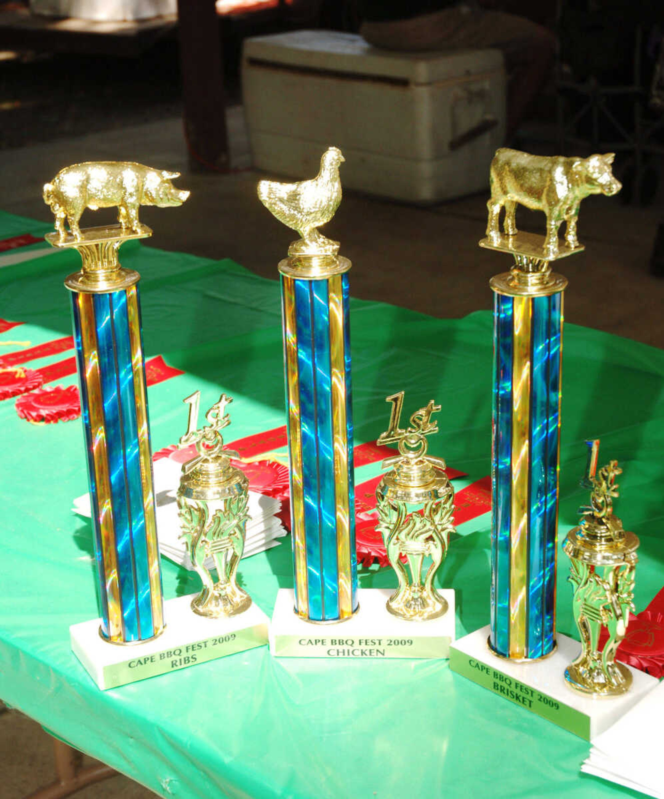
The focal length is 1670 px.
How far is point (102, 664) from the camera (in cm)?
143.5
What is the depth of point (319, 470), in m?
1.445
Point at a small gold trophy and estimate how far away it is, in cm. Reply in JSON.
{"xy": [601, 584], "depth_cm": 135.4}
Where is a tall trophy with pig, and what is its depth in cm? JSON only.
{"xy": [123, 433], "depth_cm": 142.1}
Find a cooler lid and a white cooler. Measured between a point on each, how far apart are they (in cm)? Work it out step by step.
Cooler lid: at (367, 57), depth ≈ 452.7 cm
White cooler: at (374, 112), depth ≈ 457.3 cm
Offset across the image ≈ 14.3 cm
Depth offset = 457.3 - 452.7 = 4.6 cm
Total distance = √(offset across the image² + depth offset²) = √(14.3² + 4.6²) = 15.0 cm
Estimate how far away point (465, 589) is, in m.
1.604
